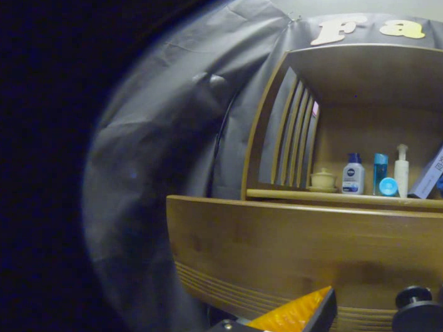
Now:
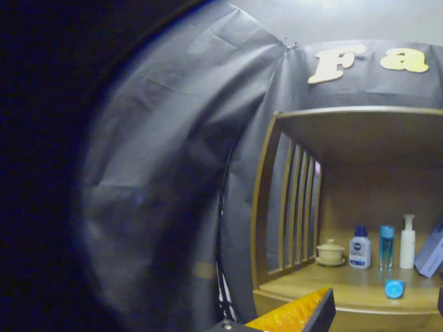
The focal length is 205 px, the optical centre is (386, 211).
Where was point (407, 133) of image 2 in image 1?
[403, 68]
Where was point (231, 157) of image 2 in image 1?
[232, 105]
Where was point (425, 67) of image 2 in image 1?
[421, 34]
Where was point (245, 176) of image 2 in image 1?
[244, 118]
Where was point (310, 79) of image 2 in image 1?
[312, 42]
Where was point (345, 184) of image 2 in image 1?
[341, 123]
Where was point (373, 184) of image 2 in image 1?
[368, 122]
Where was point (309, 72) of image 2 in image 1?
[312, 37]
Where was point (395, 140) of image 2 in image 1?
[391, 75]
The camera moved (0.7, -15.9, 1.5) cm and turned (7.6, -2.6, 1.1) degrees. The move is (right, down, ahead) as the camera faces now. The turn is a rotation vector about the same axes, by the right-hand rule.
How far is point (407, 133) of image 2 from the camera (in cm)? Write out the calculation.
Same point in image 1: (403, 68)
Lens distortion: too large to triangulate
Depth ≈ 42.7 cm
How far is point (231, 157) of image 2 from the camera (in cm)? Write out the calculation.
Same point in image 1: (232, 105)
Lens distortion: too large to triangulate
Depth ≈ 59.2 cm
